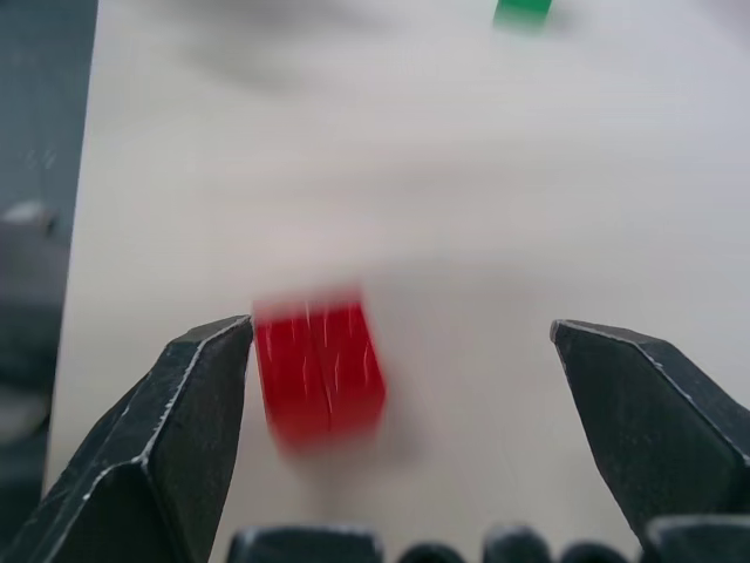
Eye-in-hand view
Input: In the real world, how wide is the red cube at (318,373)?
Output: about 0.031 m
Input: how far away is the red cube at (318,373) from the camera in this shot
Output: about 0.121 m
